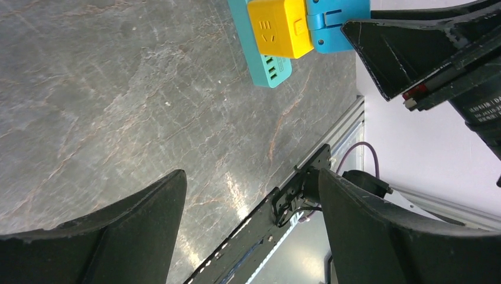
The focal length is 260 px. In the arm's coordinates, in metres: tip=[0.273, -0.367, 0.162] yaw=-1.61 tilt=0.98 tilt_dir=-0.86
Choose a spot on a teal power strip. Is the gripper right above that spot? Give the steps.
Teal power strip: pixel (270, 68)
Going straight down, the gripper lands at: (137, 133)
Error right in the picture ≈ 0.164 m
Error up in the picture ≈ 0.059 m
Picture right, in the arm's axes = (cos(yaw), sin(yaw)) = (cos(-1.61), sin(-1.61)) = (-0.039, -0.999)
Picture up, in the arm's axes = (-sin(yaw), cos(yaw)) = (0.999, -0.039)
Move = error right × picture right + error up × picture up = 0.164 × (-0.039, -0.999) + 0.059 × (0.999, -0.039) = (0.053, -0.166) m
Goal = tip + move = (0.273, -0.367) + (0.053, -0.166) = (0.326, -0.533) m
Distance to move = √(0.053² + (-0.166)²) = 0.174 m
Lined up (within 0.02 m)? 0.174 ≥ 0.02, so no
